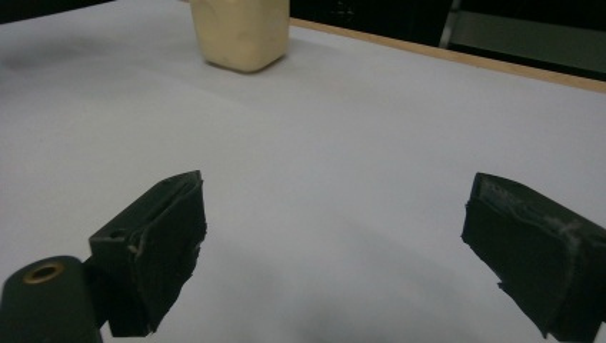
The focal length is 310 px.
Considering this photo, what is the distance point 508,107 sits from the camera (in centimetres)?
29.1

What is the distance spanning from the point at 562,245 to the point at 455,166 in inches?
6.93

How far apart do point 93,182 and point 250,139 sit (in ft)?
0.366

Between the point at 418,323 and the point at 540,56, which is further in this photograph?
the point at 540,56

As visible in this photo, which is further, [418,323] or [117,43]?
[117,43]

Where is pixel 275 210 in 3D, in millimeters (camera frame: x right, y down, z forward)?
(-16, 24, 192)

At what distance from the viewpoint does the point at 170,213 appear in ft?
0.233

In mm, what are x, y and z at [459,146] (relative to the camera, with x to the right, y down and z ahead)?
(125, -20, 244)

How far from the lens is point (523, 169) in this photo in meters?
0.225

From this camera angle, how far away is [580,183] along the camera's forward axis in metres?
0.215

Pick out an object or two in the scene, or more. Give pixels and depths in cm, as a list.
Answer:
- cup (240,32): 29.8 cm

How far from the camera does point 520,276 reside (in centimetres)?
7.3

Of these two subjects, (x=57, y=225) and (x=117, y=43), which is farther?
(x=117, y=43)

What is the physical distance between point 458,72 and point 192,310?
354mm

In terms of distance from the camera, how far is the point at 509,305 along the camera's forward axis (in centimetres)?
15.0

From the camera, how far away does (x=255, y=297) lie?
5.92 inches

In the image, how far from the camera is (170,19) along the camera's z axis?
0.472 meters

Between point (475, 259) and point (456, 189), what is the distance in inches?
2.14
